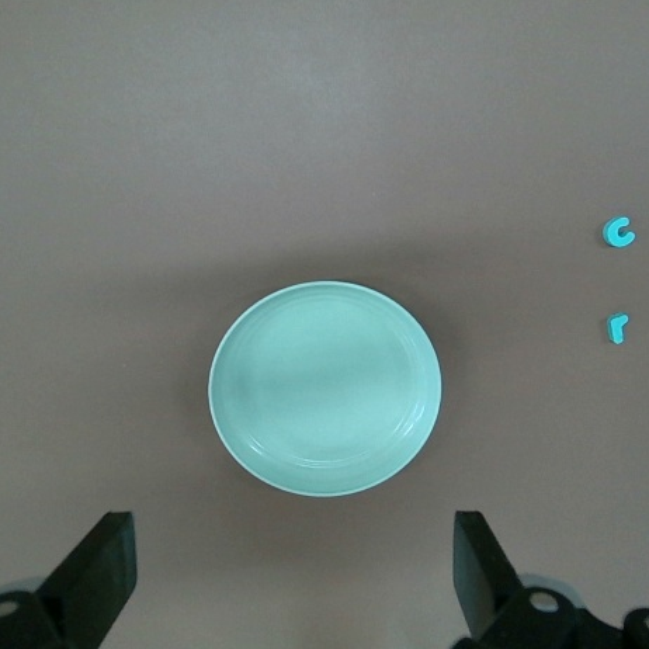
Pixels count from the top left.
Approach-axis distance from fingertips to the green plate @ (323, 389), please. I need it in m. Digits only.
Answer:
0.316
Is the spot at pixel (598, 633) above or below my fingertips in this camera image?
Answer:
below
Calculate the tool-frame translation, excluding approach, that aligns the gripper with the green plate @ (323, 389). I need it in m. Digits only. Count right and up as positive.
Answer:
[0.004, -0.029]
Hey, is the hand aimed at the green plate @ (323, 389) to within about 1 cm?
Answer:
nope
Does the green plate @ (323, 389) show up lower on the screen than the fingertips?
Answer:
nope
